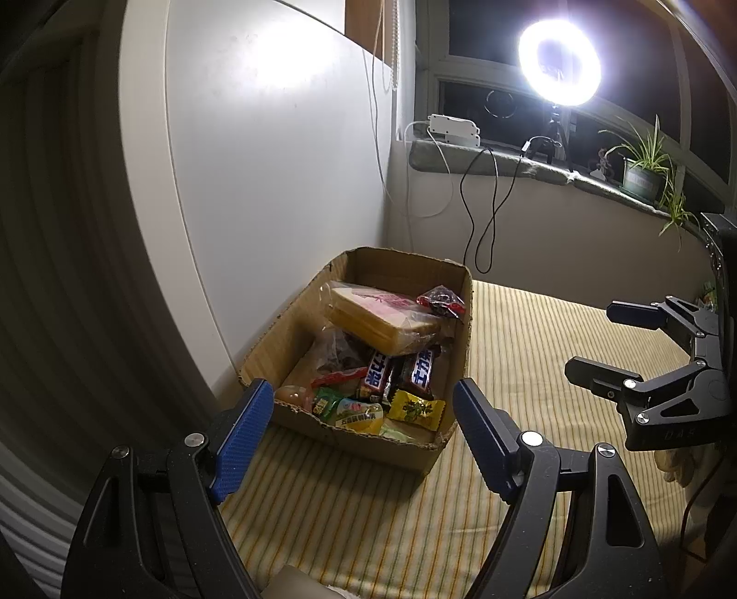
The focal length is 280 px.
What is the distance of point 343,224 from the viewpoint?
46.7 cm

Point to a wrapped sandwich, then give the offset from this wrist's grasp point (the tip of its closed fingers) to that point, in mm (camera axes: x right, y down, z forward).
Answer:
(383, 318), offset (18, -23, 124)

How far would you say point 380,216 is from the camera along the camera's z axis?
68.5 centimetres

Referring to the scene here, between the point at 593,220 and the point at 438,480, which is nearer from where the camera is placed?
the point at 438,480

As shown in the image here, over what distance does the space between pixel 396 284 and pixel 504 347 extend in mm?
172

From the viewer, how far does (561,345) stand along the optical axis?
31.5cm

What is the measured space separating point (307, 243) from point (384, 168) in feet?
1.280

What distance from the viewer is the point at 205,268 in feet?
0.649

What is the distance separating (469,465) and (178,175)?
31.5 cm

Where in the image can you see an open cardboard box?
(454, 332)

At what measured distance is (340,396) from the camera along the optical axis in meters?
0.250

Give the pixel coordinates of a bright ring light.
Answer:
[560,62]

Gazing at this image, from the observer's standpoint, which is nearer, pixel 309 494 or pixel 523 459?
pixel 523 459

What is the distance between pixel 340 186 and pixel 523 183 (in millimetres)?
471

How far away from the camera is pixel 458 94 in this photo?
4.886ft

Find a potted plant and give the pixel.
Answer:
(640, 171)

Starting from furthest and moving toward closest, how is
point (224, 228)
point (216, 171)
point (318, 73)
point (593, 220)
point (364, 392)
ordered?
point (593, 220), point (318, 73), point (364, 392), point (224, 228), point (216, 171)

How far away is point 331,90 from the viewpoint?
0.991 ft

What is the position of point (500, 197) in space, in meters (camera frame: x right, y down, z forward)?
(0.343, -0.272, 0.616)

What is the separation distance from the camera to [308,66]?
23.6cm

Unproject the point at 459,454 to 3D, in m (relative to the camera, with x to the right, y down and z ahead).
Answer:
(0.083, 0.128, 0.211)
